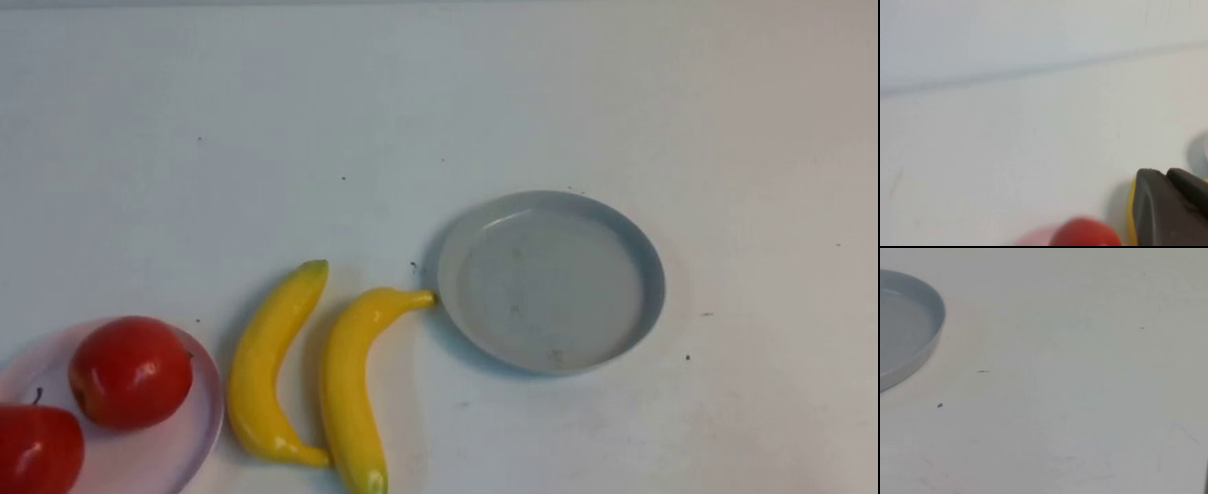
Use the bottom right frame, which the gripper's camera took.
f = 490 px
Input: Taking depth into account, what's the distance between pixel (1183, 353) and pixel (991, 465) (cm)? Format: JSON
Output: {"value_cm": 17.8}
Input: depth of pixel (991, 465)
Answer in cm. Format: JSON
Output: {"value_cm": 28.0}
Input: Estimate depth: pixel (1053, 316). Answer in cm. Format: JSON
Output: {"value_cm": 40.7}
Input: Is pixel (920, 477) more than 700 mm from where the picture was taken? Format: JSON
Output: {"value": false}
